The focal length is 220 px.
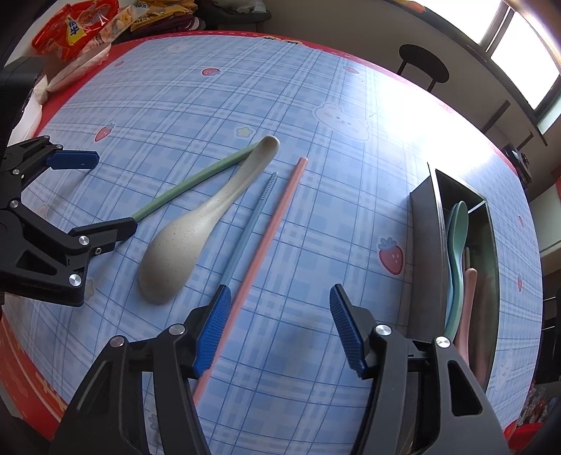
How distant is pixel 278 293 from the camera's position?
133 mm

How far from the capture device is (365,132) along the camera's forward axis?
0.20m

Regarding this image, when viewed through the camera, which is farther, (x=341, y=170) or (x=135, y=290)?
(x=341, y=170)

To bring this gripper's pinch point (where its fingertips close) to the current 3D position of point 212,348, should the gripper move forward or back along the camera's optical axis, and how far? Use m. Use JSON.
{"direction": "back", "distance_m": 0.050}

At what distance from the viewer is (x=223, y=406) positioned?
100 millimetres

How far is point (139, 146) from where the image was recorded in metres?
0.16

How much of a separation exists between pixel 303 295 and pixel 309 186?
0.08 meters

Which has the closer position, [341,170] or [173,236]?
[173,236]

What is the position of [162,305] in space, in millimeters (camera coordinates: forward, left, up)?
(120, 76, -47)

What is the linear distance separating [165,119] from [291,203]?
0.528ft

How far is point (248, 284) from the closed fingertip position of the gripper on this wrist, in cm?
2.1

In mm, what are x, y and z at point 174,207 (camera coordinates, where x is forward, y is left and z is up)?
(146, 78, 19)

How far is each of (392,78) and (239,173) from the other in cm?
37.5

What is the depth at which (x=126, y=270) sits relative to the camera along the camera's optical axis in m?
0.12

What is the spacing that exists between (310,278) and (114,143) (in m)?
0.23

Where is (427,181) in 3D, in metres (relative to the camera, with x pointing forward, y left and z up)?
(0.148, -0.126, 0.043)

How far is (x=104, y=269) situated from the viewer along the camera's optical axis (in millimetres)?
121

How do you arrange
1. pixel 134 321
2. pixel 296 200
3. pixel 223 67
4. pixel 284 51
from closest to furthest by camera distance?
1. pixel 134 321
2. pixel 296 200
3. pixel 223 67
4. pixel 284 51

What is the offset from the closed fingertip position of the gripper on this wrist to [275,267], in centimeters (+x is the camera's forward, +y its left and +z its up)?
(1.0, 0.4, 1.4)

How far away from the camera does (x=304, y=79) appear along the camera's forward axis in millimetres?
232

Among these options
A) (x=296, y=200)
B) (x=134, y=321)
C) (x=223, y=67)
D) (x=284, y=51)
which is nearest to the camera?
(x=134, y=321)

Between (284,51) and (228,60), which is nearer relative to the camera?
(228,60)

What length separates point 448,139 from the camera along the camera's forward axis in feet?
0.79

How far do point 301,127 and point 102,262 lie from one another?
8.31 inches

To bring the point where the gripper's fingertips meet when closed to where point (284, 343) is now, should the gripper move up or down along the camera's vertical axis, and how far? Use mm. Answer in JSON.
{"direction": "down", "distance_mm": 33}

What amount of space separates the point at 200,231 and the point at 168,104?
0.571 ft

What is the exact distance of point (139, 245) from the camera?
0.13 metres
